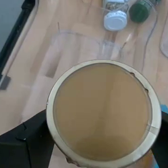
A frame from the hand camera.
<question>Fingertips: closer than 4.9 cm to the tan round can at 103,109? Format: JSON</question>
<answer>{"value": true}</answer>
